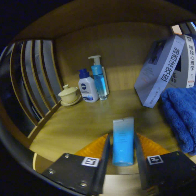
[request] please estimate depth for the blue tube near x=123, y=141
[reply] 11.7cm.
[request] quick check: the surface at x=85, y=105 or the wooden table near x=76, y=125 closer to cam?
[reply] The wooden table near x=76, y=125.
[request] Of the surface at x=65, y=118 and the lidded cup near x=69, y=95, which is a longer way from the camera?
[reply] The lidded cup near x=69, y=95.
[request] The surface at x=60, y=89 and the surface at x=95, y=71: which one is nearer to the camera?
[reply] The surface at x=95, y=71.
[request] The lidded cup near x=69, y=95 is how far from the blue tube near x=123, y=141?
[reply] 26.5cm.
